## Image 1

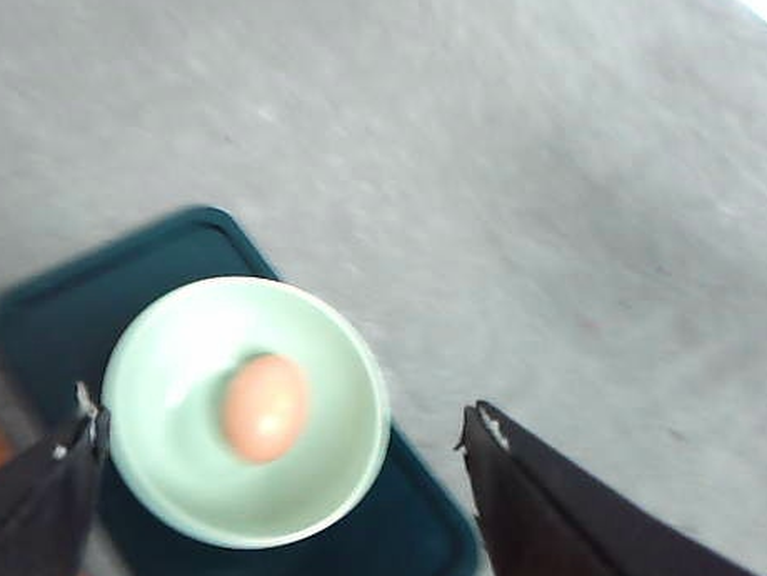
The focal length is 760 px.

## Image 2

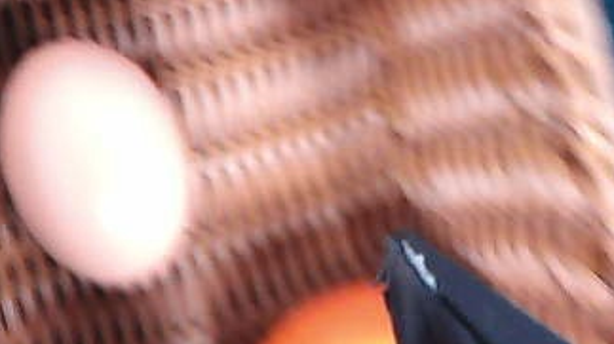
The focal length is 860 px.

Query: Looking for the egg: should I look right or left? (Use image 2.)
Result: Left
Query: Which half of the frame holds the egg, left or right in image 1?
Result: Left
